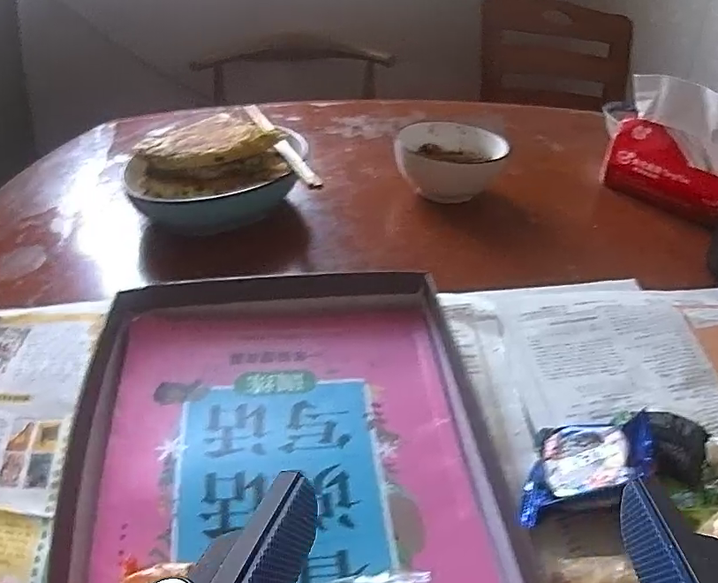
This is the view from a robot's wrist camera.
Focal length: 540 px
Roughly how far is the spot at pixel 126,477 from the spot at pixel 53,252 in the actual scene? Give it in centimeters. About 30.0 cm
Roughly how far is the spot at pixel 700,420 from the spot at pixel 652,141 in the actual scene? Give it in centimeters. About 37.1 cm
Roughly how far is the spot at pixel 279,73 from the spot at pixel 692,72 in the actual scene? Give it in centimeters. About 99.3 cm
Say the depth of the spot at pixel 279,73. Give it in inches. About 51.1 in
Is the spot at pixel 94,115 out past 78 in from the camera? Nope
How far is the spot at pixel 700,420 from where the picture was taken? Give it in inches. About 12.5 in
